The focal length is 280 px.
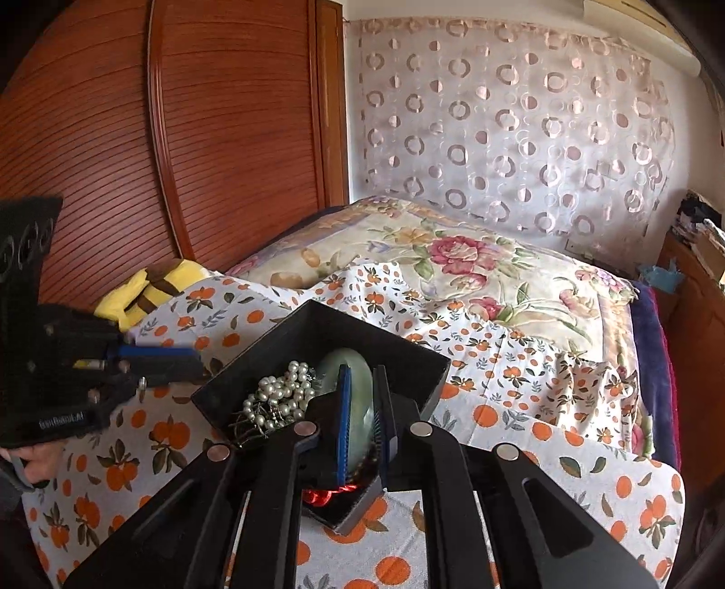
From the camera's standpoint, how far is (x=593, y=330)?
0.615 metres

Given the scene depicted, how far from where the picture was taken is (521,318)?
26.83 inches

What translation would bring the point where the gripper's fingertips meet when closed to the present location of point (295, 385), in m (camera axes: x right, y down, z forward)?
(-0.051, 0.024, 0.073)

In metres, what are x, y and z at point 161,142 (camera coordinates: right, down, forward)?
(-0.583, -0.475, 0.551)

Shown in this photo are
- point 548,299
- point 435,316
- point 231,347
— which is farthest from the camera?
point 548,299

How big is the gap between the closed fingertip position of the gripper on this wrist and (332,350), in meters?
0.107

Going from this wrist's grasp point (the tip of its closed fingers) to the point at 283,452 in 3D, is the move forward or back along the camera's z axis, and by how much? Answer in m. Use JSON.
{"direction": "back", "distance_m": 0.062}

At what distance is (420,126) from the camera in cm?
164.0

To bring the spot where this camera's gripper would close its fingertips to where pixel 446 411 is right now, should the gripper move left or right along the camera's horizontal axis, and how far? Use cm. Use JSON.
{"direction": "right", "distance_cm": 6.7}

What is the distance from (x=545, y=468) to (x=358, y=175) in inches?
91.45

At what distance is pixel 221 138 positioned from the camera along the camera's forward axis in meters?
0.728

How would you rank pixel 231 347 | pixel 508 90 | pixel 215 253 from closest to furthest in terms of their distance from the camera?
pixel 231 347
pixel 215 253
pixel 508 90

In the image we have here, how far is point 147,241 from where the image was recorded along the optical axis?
2.195 ft

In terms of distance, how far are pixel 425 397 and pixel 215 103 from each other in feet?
3.278

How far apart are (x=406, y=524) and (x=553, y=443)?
131 millimetres

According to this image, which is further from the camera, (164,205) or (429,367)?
(164,205)

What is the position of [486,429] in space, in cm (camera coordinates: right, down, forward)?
(9.7, 9.6, 18.6)

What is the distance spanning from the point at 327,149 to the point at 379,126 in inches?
37.15

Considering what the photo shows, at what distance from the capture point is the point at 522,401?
0.472 metres

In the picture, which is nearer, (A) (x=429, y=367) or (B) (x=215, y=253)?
(A) (x=429, y=367)

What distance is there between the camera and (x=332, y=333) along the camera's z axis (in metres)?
0.227

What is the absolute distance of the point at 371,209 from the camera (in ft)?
4.049

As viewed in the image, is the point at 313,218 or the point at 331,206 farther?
the point at 331,206

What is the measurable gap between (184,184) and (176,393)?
75.7 centimetres

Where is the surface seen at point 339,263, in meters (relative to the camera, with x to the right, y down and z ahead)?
(-0.069, -0.135, 0.890)

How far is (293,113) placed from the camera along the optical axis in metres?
0.922

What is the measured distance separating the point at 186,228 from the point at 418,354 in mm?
871
